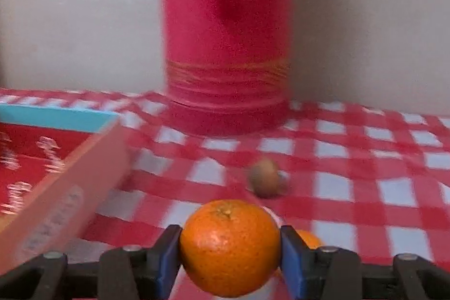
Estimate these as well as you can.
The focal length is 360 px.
Of the pair the brown fruit at column 265, row 180 and the box, the one farther out is the box.
The vector from the box at column 44, row 167 to the orange at column 230, row 239 has a length of 27 cm.
The estimated width of the brown fruit at column 265, row 180 is 3 cm.
